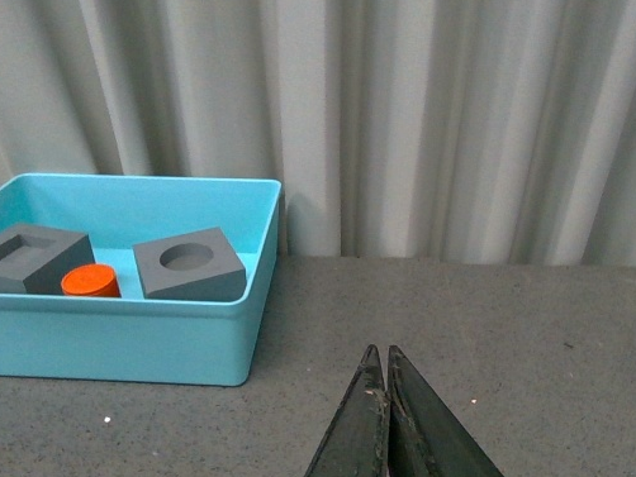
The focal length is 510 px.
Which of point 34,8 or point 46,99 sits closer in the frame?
point 34,8

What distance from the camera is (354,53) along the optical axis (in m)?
0.55

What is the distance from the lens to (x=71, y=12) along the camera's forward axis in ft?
1.78

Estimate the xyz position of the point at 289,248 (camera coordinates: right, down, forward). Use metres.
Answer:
(-0.037, 0.013, 0.656)

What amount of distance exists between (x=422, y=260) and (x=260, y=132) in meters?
0.26

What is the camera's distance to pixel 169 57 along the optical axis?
1.838 ft

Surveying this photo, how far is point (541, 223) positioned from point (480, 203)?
0.09 metres

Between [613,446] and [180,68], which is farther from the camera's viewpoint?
[180,68]

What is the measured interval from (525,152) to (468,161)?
68 millimetres

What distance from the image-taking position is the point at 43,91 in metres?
0.56

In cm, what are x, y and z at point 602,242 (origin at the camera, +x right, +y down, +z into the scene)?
(36.9, 0.5, 64.3)

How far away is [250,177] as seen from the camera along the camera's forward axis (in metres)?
0.63

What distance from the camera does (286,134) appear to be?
1.899 feet

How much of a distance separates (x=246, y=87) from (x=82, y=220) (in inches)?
10.48

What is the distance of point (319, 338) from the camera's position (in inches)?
20.00

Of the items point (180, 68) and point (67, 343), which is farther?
point (180, 68)

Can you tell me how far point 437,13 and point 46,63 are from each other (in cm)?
41.5

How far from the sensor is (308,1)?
1.632 feet

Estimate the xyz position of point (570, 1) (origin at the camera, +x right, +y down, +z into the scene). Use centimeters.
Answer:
(25.7, -24.1, 50.7)

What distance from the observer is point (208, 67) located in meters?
0.55

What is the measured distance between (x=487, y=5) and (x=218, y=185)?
1.167 feet

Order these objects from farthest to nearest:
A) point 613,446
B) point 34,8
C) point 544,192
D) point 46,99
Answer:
point 544,192 → point 46,99 → point 34,8 → point 613,446

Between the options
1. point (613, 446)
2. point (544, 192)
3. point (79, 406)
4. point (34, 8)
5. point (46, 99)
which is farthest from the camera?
point (544, 192)
